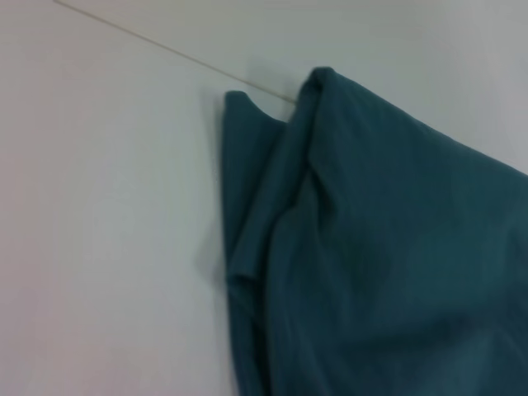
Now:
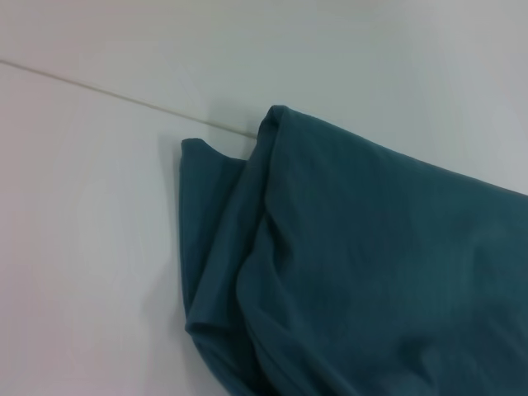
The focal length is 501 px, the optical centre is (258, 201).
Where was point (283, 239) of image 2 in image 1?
[327, 196]
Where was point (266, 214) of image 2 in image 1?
[310, 170]
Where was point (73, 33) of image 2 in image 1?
out of view
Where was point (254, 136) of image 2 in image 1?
[291, 100]
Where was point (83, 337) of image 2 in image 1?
[131, 275]
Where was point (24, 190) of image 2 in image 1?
[70, 126]
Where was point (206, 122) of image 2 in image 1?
[245, 81]
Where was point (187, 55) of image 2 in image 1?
[226, 15]
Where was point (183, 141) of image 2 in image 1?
[226, 93]
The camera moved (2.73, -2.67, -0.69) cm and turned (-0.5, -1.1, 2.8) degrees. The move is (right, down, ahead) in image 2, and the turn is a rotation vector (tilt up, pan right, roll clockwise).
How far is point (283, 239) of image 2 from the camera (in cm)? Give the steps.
In image 1: (327, 196)
Lens distortion: small
With the camera's turn undone = (327, 196) rotated by (0.5, 1.1, -2.8) degrees = (336, 188)
Disparity in x = 336 - 283 = 53 px
Pixels from centre = 336 - 258 = 78 px
Depth = (focal length * move right - pixels from centre * move ahead) / disparity = (501 * 2.73 - 78 * (-0.69)) / 53 = (1367.73 - (-53.82)) / 53 = 1421.55 / 53 = 26.8 cm
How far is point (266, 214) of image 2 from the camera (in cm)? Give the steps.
In image 1: (310, 170)
Lens distortion: small
With the camera's turn undone = (310, 170) rotated by (0.5, 1.1, -2.8) degrees = (318, 163)
Disparity in x = 318 - 266 = 52 px
Pixels from centre = 318 - 258 = 60 px
Depth = (focal length * move right - pixels from centre * move ahead) / disparity = (501 * 2.73 - 60 * (-0.69)) / 52 = (1367.73 - (-41.4)) / 52 = 1409.13 / 52 = 27.1 cm
